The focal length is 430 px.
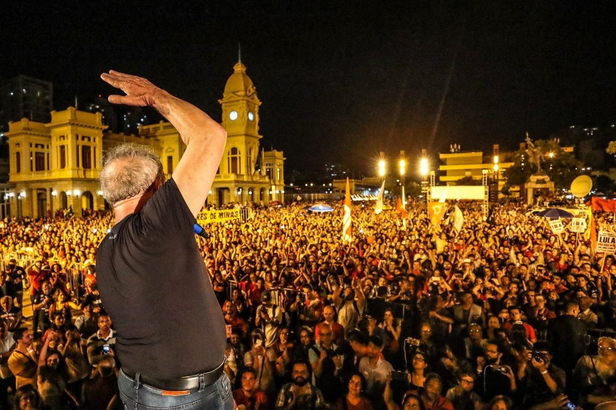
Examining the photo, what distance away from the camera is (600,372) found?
4391 millimetres

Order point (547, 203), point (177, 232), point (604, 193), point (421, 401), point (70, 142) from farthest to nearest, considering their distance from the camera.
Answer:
point (604, 193) > point (70, 142) > point (547, 203) > point (421, 401) > point (177, 232)

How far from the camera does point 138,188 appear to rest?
5.34 ft

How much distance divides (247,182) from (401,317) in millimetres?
48913

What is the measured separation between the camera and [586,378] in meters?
4.46

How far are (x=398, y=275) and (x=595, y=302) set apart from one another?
10.2ft

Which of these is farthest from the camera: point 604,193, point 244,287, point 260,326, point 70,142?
point 604,193

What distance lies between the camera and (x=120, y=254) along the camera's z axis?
5.01ft

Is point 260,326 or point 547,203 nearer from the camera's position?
point 260,326

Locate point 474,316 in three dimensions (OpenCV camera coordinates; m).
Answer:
(2.35, 1.58, 6.01)

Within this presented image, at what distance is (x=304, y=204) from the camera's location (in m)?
41.9

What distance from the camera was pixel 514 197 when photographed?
61.5 m

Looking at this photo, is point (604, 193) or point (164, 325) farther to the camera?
point (604, 193)

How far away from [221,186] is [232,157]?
13.4 ft

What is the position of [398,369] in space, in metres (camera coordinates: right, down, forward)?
(1.15, 2.10, 5.42)

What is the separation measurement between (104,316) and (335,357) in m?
3.04

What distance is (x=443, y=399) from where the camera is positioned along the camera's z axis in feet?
13.2

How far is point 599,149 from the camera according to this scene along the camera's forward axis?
77.2 metres

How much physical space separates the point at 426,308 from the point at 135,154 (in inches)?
215

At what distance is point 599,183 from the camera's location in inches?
2539

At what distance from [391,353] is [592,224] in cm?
820

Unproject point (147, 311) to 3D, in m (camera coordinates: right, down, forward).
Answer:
(-0.58, 0.38, 1.53)

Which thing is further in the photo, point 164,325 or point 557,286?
point 557,286
